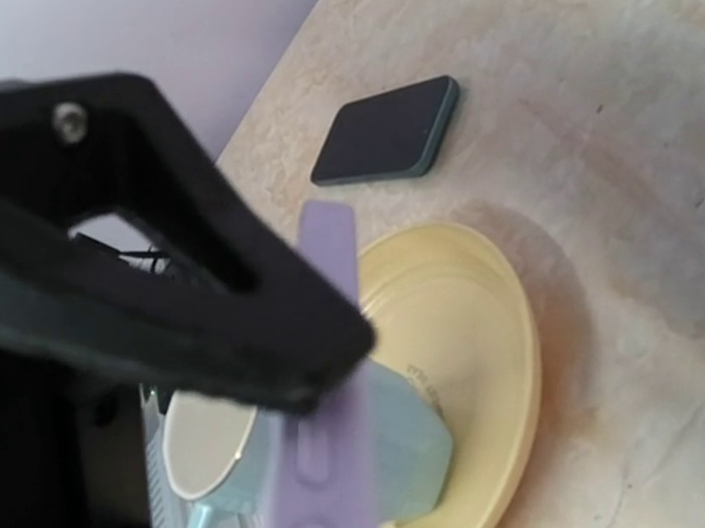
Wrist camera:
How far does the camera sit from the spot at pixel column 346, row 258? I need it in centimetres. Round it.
13 centimetres
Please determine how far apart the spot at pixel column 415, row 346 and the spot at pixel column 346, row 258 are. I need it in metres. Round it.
0.25 metres
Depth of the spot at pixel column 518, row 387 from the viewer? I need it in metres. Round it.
0.30 metres
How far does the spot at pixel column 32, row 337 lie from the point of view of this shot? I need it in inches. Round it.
3 inches
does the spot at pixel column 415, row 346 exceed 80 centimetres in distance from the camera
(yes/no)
no
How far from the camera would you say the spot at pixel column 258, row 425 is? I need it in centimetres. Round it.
25 centimetres
